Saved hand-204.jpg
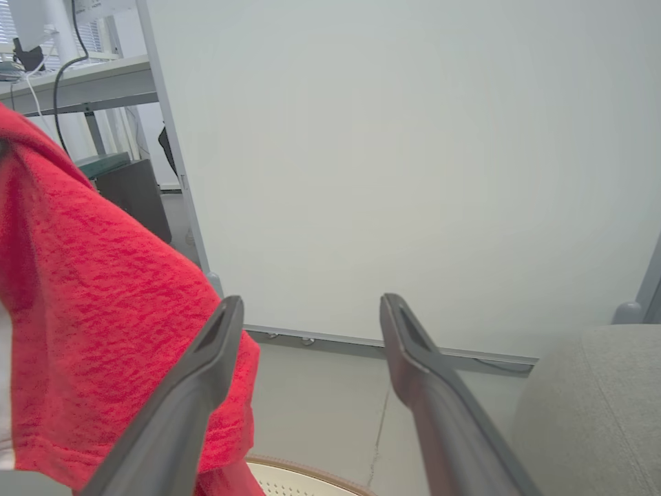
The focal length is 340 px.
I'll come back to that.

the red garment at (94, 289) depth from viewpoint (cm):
13
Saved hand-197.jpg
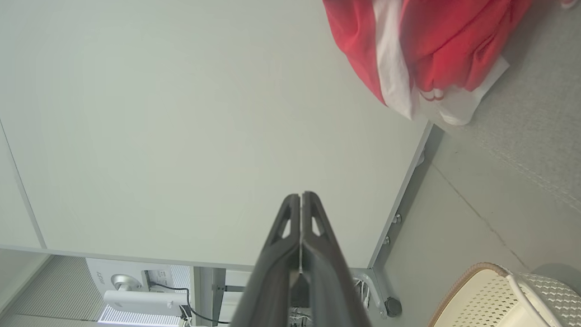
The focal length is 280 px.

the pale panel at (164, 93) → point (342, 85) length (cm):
45
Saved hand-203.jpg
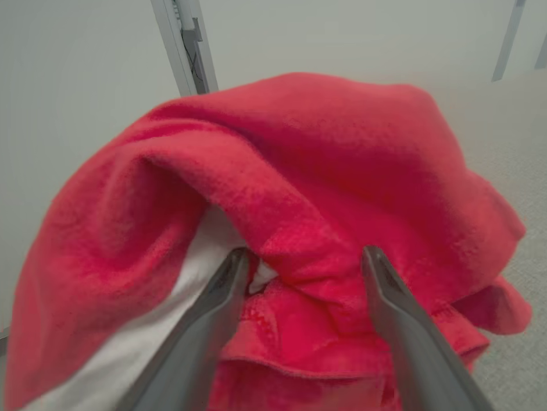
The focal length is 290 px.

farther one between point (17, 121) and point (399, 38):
point (399, 38)
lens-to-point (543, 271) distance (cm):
15
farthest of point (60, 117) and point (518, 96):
point (60, 117)
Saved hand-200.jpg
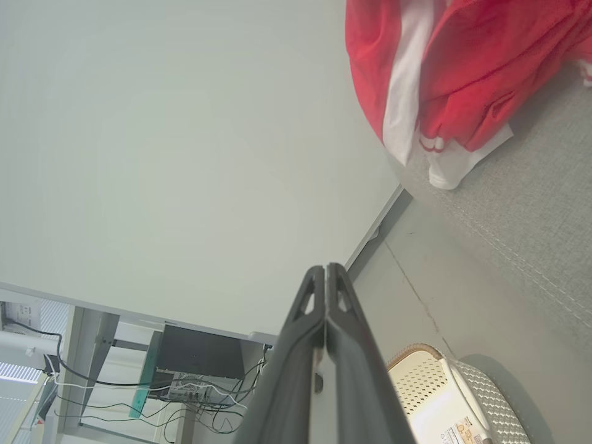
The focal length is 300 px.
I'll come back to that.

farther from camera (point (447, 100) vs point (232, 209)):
point (232, 209)
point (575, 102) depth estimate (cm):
18
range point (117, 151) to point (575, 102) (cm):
75
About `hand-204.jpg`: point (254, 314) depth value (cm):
93
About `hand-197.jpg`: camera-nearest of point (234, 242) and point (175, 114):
point (175, 114)
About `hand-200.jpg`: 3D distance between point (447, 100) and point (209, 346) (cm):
186
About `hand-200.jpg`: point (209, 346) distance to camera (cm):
178
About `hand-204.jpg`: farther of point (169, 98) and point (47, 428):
point (169, 98)
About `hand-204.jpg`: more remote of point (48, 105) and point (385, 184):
point (48, 105)
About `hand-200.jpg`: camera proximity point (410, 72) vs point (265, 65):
point (410, 72)
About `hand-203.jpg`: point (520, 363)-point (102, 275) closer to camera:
point (102, 275)
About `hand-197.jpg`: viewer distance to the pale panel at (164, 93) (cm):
69
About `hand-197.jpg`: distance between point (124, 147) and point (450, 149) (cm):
88
